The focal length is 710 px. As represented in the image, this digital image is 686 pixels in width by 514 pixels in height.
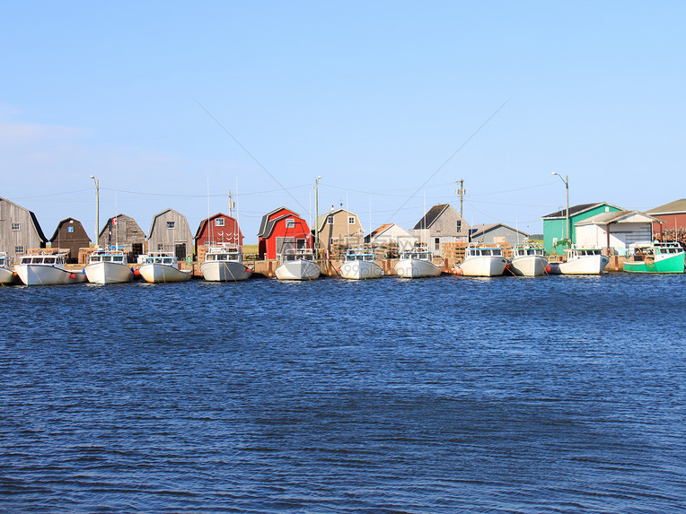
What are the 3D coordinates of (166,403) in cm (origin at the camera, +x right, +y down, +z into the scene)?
(-409, 340, 1655)

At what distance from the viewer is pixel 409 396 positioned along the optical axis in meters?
16.8

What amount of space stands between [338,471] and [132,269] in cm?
5348

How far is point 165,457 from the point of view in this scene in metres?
12.4

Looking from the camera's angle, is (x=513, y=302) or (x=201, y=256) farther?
(x=201, y=256)

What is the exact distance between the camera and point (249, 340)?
27.2m

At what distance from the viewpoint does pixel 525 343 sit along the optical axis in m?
25.4

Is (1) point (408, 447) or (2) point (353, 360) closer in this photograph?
(1) point (408, 447)

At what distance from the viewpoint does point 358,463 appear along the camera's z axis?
39.5ft

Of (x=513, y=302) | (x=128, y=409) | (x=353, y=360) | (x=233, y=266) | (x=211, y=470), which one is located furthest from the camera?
(x=233, y=266)

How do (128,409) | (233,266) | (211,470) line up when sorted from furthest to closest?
(233,266), (128,409), (211,470)

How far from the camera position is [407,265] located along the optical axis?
63526mm

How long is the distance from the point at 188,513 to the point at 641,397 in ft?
36.4

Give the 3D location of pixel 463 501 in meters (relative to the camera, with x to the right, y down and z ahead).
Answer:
(1.74, 3.53, 10.21)

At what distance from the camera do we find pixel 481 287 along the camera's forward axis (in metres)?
53.8

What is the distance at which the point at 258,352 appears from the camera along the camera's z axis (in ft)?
78.8

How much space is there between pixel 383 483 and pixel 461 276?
5827 centimetres

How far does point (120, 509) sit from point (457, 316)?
2627cm

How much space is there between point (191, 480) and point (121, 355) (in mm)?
13216

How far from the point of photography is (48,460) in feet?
40.6

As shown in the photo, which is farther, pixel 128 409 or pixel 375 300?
pixel 375 300

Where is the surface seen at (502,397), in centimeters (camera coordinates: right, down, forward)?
(372, 329, 1655)

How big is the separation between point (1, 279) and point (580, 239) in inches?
2284
